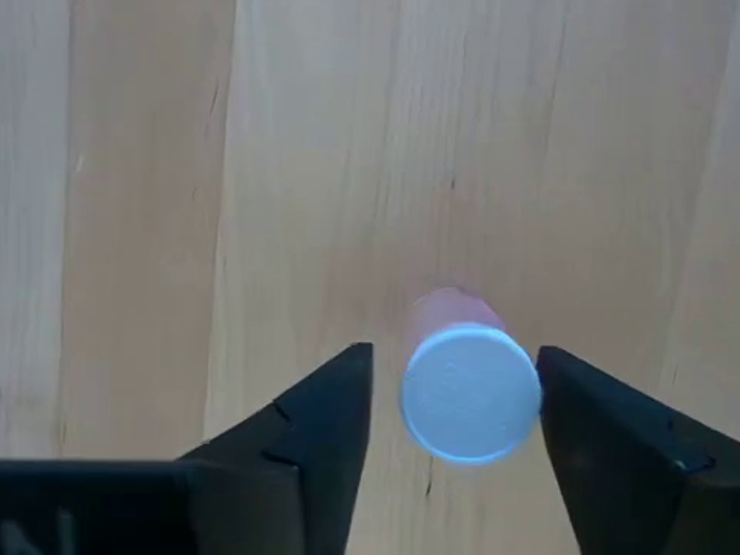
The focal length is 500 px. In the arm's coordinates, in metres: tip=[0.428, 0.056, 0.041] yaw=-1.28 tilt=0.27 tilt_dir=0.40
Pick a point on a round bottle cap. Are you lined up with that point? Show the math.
Round bottle cap: at (470, 392)
Spot straight below the gripper: (457, 369)
Offset right in the image ≈ 0.002 m
Offset up in the image ≈ -0.001 m
Image right, in the arm's axes = (cos(yaw), sin(yaw)) = (cos(-1.28), sin(-1.28)) = (0.287, -0.958)
Image up, in the arm's axes = (-sin(yaw), cos(yaw)) = (0.958, 0.287)
Move = offset right * image right + offset up * image up = 0.002 * (0.287, -0.958) + (-0.001) * (0.958, 0.287) = (0.000, -0.002) m
New position = tip + move = (0.428, 0.056) + (0.000, -0.002) = (0.428, 0.054) m
Length of the move = sqrt(0.000^2 + (-0.002)^2) = 0.002 m
Lined up (within 0.02 m)? 0.002 < 0.02, so yes
